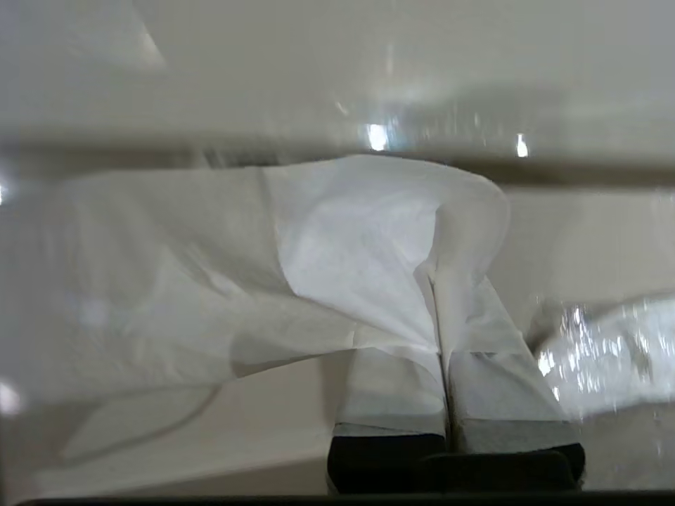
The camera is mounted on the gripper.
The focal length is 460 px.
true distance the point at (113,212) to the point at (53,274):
5.8 cm.
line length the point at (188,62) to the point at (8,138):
12.3 cm.
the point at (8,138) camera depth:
30.9 cm.
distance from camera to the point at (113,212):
33.6 cm.
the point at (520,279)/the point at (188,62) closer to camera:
The point at (188,62).
